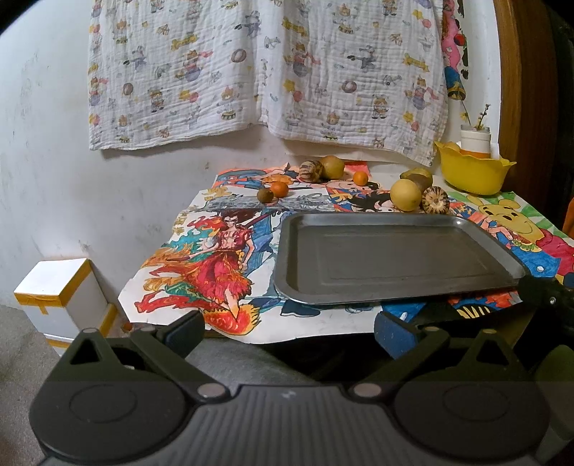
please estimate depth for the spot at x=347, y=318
21.3 centimetres
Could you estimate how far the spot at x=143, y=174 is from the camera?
64.6 centimetres
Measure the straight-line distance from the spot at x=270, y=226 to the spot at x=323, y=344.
21.3 centimetres
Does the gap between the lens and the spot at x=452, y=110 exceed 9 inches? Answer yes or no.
yes
